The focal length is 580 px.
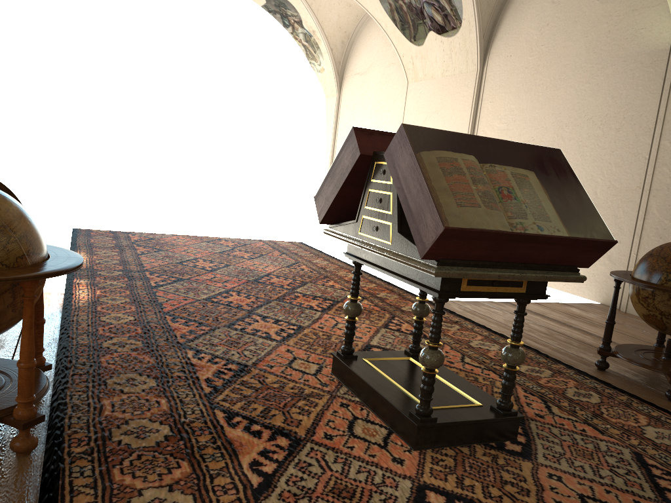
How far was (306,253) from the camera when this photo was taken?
1117 cm

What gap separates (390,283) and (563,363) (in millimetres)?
3614

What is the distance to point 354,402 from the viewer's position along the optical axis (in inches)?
165

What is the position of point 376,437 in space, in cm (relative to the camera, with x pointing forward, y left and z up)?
(368, -26, -110)

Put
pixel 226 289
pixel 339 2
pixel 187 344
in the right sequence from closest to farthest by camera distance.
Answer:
pixel 187 344 < pixel 226 289 < pixel 339 2

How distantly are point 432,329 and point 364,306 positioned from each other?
374 cm

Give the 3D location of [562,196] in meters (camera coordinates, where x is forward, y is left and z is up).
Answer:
(3.59, -1.40, 0.41)

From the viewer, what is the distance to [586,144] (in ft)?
33.0

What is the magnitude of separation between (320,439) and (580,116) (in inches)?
345

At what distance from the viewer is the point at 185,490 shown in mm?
2852

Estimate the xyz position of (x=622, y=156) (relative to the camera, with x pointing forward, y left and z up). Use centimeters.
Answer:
(936, -463, 171)

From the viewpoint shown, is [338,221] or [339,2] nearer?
[338,221]

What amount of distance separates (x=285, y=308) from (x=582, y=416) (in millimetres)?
3406

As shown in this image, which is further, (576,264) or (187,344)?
(187,344)

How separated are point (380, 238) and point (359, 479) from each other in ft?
4.93

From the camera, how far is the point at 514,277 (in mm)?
3388

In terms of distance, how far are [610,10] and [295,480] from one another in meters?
9.81

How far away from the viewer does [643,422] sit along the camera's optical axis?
14.6 ft

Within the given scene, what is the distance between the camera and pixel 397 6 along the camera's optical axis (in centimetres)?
1424

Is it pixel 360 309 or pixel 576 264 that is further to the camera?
pixel 360 309

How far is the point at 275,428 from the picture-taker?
12.0 feet

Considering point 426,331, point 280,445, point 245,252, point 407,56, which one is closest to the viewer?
point 280,445
